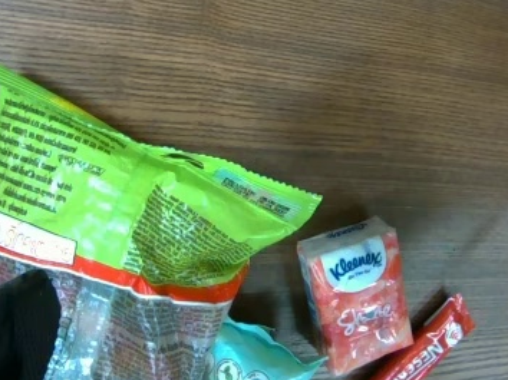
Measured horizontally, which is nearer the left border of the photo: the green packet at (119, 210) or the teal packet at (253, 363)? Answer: the green packet
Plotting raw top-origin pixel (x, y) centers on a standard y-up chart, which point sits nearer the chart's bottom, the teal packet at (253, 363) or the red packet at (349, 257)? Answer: the red packet
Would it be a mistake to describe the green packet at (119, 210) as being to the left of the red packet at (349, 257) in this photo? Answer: no
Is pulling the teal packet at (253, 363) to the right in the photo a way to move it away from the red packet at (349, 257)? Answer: no
